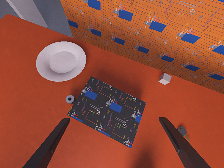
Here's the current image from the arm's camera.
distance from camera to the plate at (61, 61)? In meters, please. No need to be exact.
That's 0.31 m.
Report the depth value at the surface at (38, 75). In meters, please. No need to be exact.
It's 0.29 m away.
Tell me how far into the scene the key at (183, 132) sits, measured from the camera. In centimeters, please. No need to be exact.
Depth: 27 cm.
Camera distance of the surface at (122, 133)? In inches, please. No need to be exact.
9 in from the camera.
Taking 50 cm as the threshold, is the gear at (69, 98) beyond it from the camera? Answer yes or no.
No
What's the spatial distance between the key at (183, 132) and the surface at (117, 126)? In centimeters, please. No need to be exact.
20 cm or so.
